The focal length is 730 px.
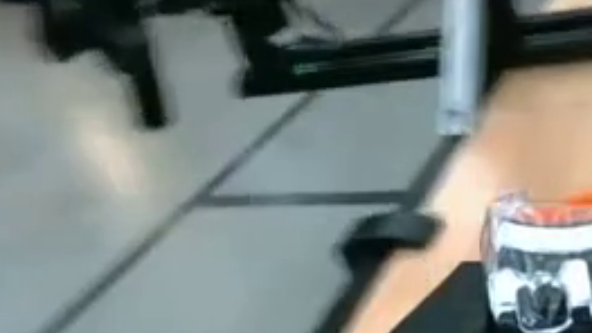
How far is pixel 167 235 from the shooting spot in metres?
2.422

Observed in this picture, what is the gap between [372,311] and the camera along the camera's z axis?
0.377m

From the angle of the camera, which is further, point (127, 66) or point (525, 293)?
point (127, 66)

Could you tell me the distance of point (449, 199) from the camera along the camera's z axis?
0.447 metres

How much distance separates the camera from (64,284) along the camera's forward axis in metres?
2.373

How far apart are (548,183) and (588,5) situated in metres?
0.292

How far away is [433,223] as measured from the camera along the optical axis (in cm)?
41.9

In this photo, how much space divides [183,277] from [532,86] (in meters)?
1.719

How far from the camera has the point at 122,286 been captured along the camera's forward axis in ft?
7.356

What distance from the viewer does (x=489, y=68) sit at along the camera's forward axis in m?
0.581

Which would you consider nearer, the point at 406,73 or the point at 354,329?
the point at 354,329

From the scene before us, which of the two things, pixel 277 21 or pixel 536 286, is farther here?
pixel 277 21

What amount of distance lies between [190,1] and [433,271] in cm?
30.3

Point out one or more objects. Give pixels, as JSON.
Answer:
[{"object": "slim clear-plastic stick", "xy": [545, 280]}]

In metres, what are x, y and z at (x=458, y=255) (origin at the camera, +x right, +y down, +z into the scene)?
(0.088, 0.049, 0.391)

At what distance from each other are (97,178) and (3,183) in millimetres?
526

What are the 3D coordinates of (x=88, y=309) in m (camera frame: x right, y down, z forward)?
(-0.554, 0.396, 2.198)

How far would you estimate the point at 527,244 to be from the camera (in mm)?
91
